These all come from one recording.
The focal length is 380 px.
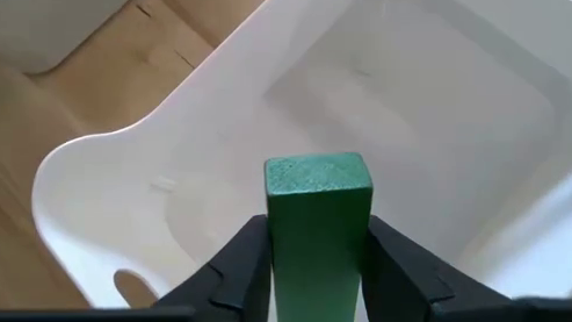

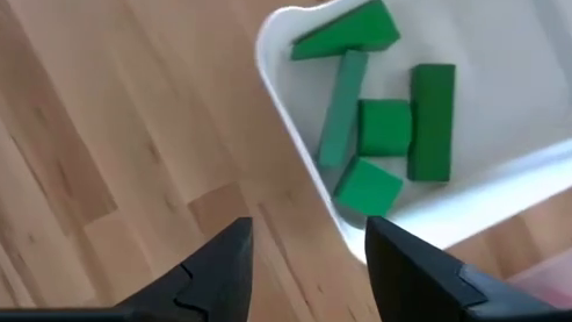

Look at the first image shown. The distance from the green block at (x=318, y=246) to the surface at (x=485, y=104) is 137mm.
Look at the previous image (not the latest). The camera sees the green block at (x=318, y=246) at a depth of 96mm.
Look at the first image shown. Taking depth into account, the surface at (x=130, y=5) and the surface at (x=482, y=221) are 228mm apart.
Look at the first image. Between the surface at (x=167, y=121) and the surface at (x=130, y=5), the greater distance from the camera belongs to the surface at (x=130, y=5).
